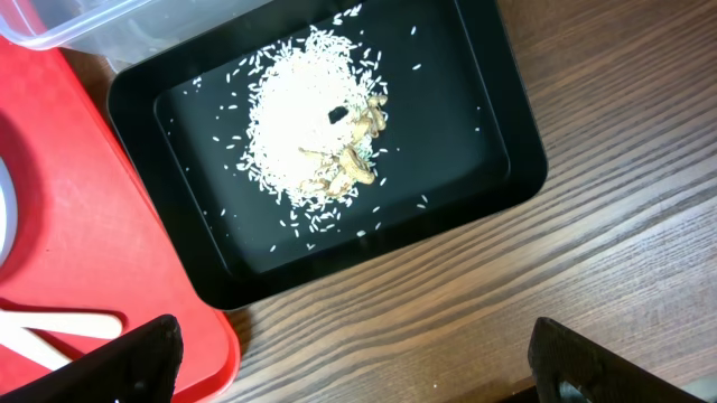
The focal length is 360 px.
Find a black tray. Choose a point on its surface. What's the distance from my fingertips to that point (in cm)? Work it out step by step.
Where the fingertips would meet: pixel (354, 334), depth: about 9.5 cm
Black tray: pixel (476, 169), depth: about 28.5 cm
Forward = object depth - fingertip depth = 28.5 - 9.5 = 19.0 cm
Right of the fingertips: about 9.6 cm
Down from the fingertips: about -5.9 cm
Straight-line distance = sqrt(forward^2 + right^2 + down^2) = sqrt(19.0^2 + 9.6^2 + (-5.9)^2) = 22.1 cm
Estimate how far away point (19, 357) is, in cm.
32.6
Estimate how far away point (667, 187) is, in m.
0.284
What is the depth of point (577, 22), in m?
0.267
